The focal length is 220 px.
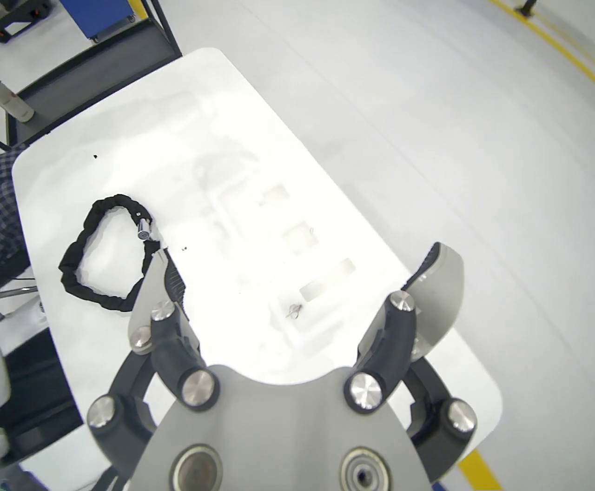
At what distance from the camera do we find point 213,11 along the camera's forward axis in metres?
1.44

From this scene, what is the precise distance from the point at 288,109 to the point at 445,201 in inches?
36.63

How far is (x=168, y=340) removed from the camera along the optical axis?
0.07 m

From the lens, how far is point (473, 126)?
113.4cm

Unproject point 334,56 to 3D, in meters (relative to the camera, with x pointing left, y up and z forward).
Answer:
(-0.262, 1.066, 1.290)

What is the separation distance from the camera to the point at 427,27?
134.1cm

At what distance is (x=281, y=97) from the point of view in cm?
122.0

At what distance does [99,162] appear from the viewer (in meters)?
0.47

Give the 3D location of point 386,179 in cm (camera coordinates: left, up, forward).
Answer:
(-46.0, 26.8, 106.8)

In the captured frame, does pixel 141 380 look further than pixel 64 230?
No

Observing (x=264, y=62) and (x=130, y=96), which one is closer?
(x=130, y=96)

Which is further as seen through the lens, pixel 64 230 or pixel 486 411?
pixel 64 230

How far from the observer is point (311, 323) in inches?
13.21

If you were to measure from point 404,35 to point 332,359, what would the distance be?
188.8 centimetres

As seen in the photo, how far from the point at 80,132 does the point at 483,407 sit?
3.213 feet

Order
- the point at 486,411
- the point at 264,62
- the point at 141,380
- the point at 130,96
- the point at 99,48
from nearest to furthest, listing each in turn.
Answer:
the point at 141,380
the point at 486,411
the point at 130,96
the point at 99,48
the point at 264,62

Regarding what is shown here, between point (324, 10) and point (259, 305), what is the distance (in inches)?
76.44

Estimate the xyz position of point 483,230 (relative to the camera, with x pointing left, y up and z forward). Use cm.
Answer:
(-89.2, 1.7, 98.2)

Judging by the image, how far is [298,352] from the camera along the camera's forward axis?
355 millimetres

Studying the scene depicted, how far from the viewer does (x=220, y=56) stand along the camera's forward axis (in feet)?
1.76

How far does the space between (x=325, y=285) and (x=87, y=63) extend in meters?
1.32

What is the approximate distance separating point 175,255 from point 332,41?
161.4 cm

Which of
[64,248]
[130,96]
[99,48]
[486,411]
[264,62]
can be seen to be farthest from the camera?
[264,62]
